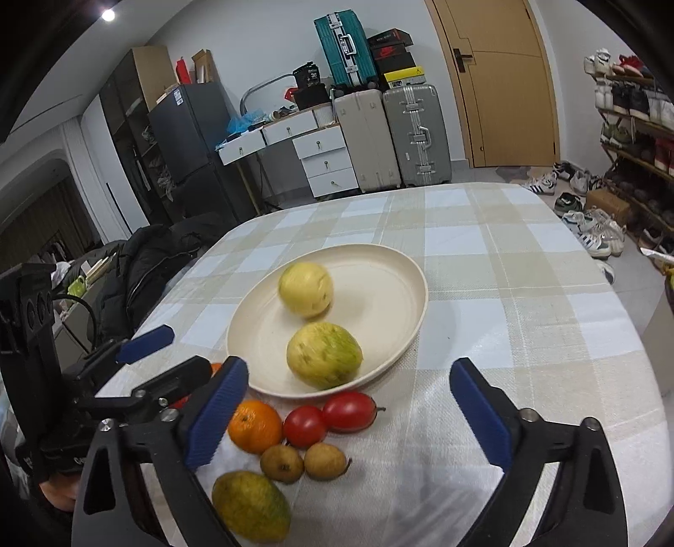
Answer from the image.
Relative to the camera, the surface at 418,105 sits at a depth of one hundred thirty-three centimetres.
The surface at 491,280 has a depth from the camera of twenty-four centimetres.
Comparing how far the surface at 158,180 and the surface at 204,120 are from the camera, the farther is the surface at 158,180.
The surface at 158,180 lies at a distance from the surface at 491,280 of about three hundred one centimetres.
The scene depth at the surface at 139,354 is seventeen centimetres.
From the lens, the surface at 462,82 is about one hundred fifty-one centimetres away.
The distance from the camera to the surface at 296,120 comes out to one hundred fifty-six centimetres.
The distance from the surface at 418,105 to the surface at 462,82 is seventy-nine centimetres.
